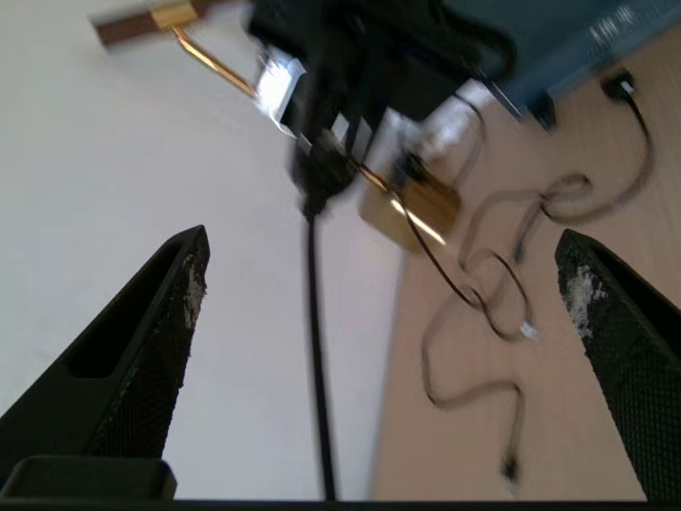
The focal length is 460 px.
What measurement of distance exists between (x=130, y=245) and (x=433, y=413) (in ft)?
1.248

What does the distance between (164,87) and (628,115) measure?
56.7cm

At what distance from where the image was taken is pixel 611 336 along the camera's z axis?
98 mm

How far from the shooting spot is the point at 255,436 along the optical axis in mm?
485

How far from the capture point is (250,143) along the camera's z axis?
65.9cm

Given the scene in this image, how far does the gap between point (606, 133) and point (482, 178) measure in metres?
0.182

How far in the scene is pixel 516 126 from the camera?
2.226 ft

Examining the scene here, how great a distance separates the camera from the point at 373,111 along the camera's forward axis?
0.255m

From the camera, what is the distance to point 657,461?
0.084m

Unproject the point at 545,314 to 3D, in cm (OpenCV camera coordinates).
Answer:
(21.0, 6.0, 47.3)

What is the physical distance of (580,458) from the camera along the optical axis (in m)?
0.371

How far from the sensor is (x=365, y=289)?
666 mm

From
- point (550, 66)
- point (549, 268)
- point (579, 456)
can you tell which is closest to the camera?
point (579, 456)

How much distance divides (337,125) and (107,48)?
1.592 feet

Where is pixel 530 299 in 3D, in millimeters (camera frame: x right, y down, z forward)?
(205, 48, 497)

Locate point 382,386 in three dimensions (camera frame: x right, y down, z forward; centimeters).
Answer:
(5.6, 17.4, 61.2)

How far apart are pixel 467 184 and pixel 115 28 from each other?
507mm

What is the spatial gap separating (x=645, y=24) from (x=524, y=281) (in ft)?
1.152

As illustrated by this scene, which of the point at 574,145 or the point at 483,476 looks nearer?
the point at 483,476

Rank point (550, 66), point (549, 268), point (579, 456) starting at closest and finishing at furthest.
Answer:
1. point (579, 456)
2. point (549, 268)
3. point (550, 66)

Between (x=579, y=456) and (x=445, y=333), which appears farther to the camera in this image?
(x=445, y=333)

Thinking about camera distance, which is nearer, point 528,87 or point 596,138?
point 596,138

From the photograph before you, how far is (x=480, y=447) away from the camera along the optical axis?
1.478ft
